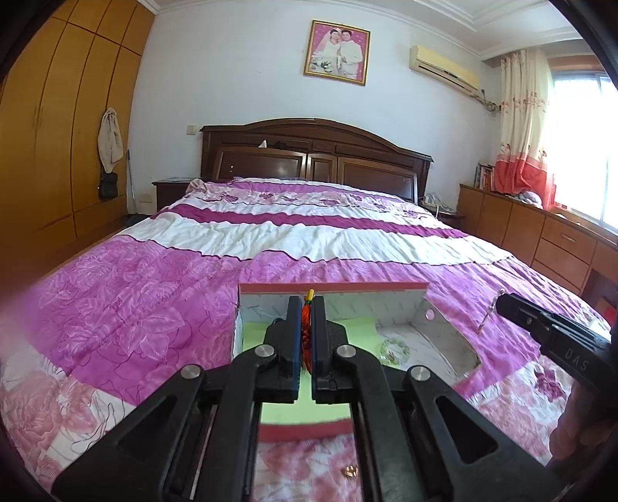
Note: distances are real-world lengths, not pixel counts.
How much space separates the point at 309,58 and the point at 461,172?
6.090ft

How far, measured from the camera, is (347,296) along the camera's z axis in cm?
30.2

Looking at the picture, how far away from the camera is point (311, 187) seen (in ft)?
4.953

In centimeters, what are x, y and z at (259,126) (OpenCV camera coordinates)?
(-36.7, -98.4, 174.5)

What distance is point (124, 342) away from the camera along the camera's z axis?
0.710 ft

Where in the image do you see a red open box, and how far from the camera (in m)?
[331,287], 0.292 m

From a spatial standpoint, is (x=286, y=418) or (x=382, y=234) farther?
(x=382, y=234)

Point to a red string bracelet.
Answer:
(306, 328)

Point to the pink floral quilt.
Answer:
(128, 293)

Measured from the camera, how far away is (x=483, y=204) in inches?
66.87

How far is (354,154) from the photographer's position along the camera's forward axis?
73.77 inches

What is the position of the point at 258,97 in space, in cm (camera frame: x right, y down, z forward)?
(-38.2, -125.0, 168.2)

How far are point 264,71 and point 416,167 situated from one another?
159.9 cm

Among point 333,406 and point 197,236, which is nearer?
point 333,406

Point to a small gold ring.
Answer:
[350, 471]

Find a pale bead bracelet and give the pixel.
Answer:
(393, 349)

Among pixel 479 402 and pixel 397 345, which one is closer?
pixel 479 402

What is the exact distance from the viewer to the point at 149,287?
0.345 m

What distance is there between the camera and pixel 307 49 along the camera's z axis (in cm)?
153.5

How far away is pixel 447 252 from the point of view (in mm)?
731

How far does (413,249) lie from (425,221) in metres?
0.609

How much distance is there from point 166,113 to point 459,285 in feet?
7.823
